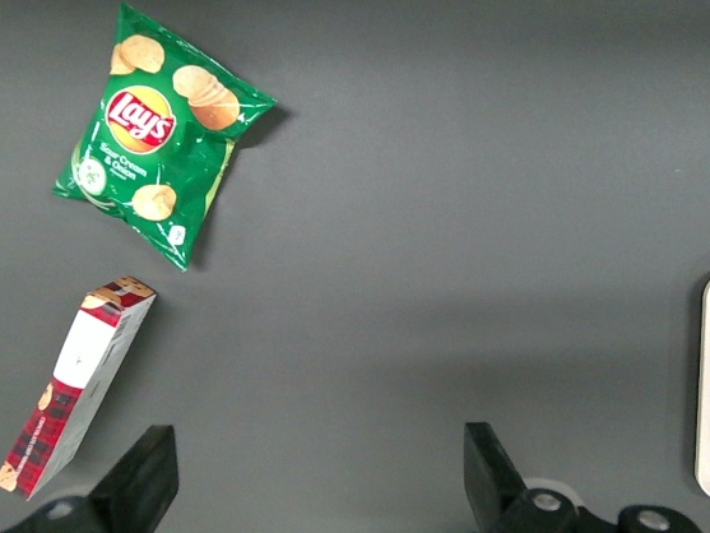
Input: What's the z-distance of the point at (295, 101) from the camera, in cm? Tell me briefly.
Output: Maybe 52.2 cm.
Input: I'd like the distance from the camera to the red cookie box. Answer in cm. Answer in a sentence.
Output: I'd say 48.3 cm.
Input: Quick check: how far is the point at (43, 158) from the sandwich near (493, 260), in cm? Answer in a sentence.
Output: I don't see any sandwich in this image.
